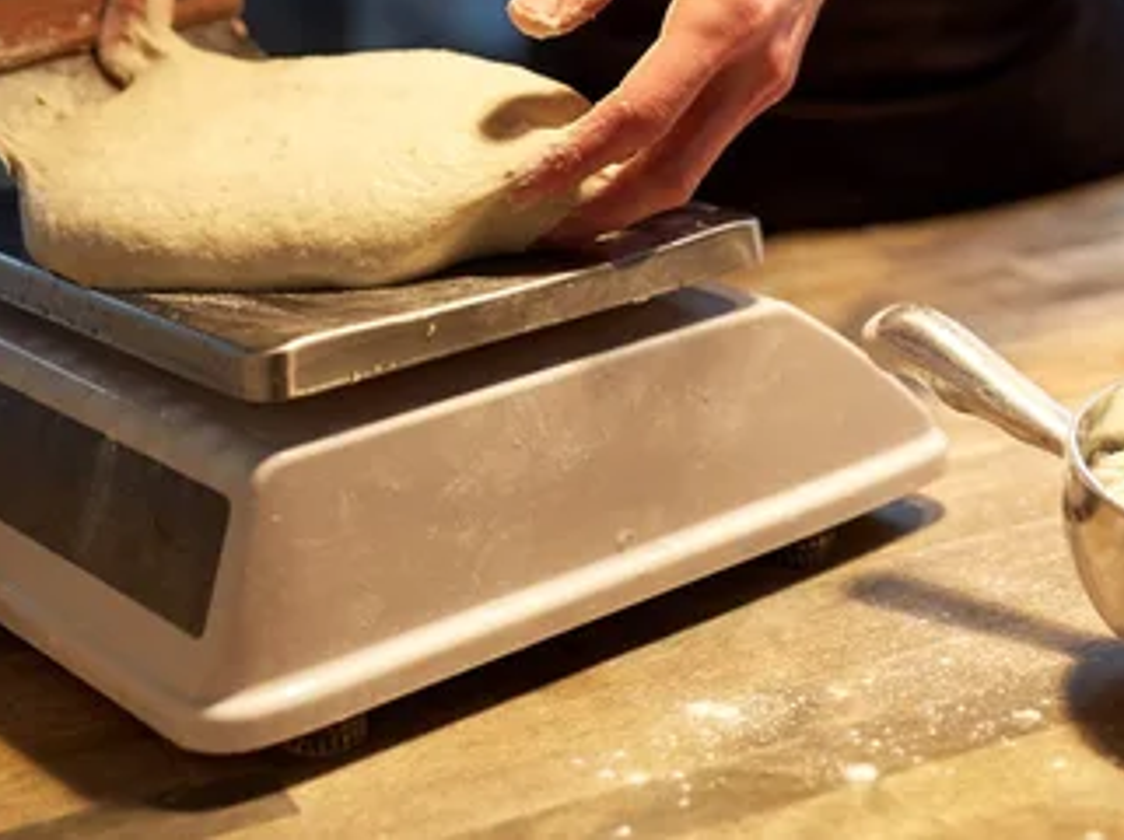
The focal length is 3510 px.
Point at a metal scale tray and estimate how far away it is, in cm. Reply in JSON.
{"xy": [327, 316], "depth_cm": 111.7}
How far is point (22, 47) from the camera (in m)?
1.33
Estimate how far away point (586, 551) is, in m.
1.16
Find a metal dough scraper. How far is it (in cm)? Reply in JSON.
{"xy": [40, 50], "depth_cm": 133.9}
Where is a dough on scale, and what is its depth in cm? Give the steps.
Location: (292, 169)
Endpoints: (19, 190), (579, 113)
Apparent span = sqrt((579 - 19)^2 + (190 - 113)^2) = 565 px
Real span: about 19.0 cm
Depth = focal length * real span / apparent span = 3510 * 19.0 / 565 = 118.0 cm
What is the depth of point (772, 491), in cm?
121.2
